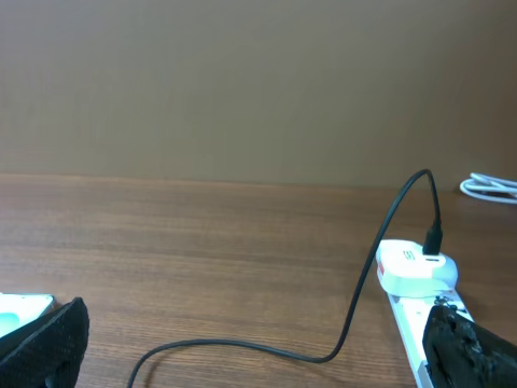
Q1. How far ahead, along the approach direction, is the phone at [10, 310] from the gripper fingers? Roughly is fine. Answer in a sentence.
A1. The axial distance from the jaws to the phone at [10, 310] is 186 mm.

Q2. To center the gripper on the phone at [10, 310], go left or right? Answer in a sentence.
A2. The phone at [10, 310] lies to the gripper's left.

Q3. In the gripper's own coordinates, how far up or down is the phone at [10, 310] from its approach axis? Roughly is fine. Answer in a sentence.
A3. The up/down offset of the phone at [10, 310] from the tool axis, in the gripper's own frame, is 173 mm down.

